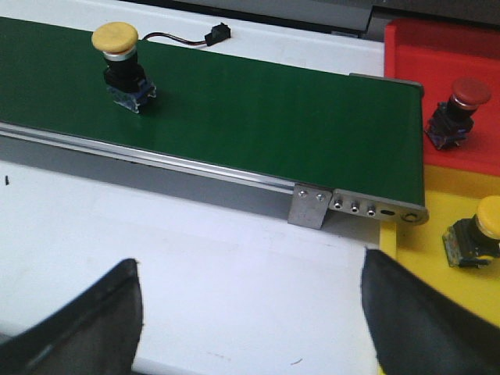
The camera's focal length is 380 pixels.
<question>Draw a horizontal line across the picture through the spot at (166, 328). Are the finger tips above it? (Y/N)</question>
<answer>Y.</answer>
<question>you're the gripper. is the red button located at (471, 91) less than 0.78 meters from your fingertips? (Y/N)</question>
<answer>Y.</answer>
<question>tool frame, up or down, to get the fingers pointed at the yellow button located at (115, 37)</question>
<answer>Up.</answer>
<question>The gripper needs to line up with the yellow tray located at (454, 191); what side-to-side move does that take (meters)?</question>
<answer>Right by 0.214 meters.</answer>
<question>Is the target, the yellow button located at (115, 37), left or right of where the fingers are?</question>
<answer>Left.</answer>
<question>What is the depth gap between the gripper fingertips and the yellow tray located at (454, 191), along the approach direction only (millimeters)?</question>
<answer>271 millimeters.</answer>
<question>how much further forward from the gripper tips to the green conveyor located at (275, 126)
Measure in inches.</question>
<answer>10.4 inches.</answer>
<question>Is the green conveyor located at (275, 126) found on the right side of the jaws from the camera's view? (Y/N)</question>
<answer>Y.</answer>
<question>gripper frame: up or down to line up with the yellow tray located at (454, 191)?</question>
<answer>Down.</answer>
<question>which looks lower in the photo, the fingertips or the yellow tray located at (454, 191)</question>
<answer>The fingertips.</answer>
